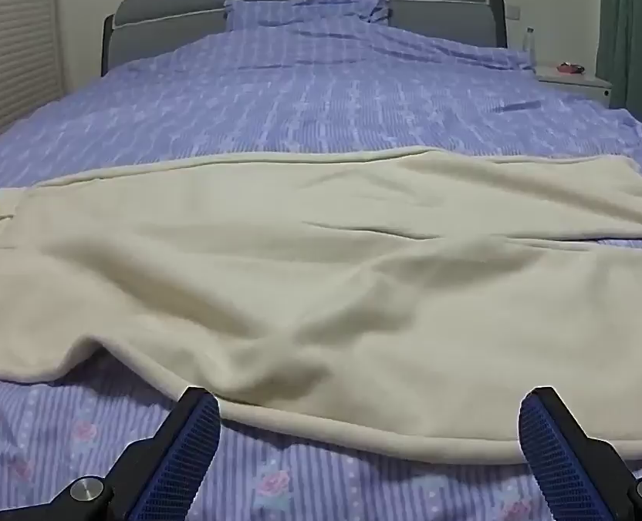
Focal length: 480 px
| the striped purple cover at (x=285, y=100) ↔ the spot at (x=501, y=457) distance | 84.7cm |
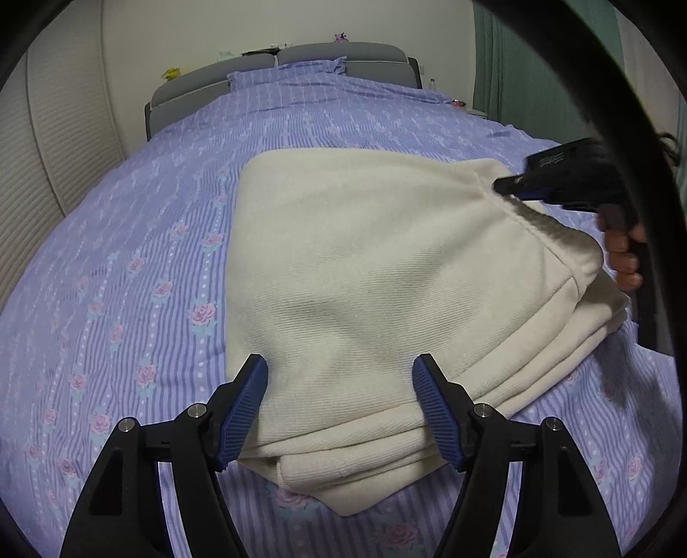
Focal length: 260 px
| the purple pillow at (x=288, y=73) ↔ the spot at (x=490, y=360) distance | 167.6cm |
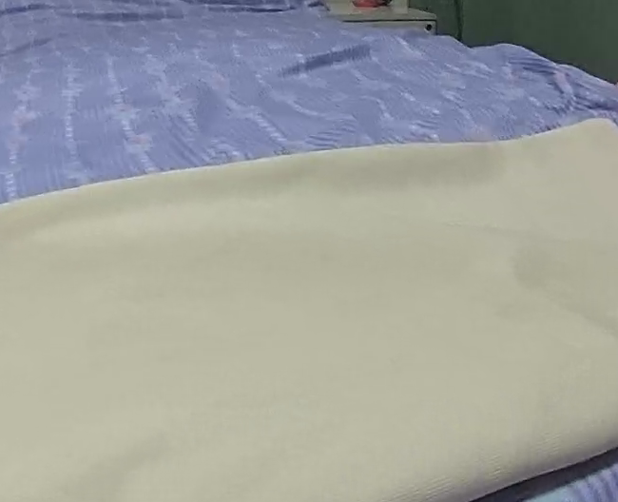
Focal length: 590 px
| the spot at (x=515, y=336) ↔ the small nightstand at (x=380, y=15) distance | 199.9cm |
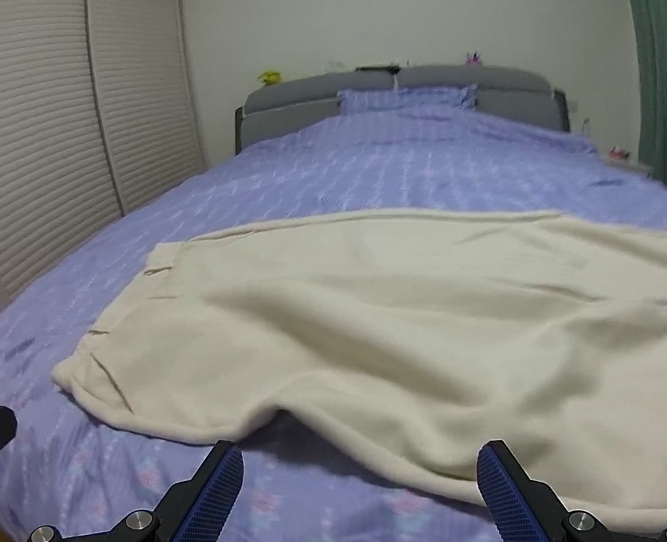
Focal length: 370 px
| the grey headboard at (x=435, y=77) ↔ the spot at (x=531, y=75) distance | 57.4cm |
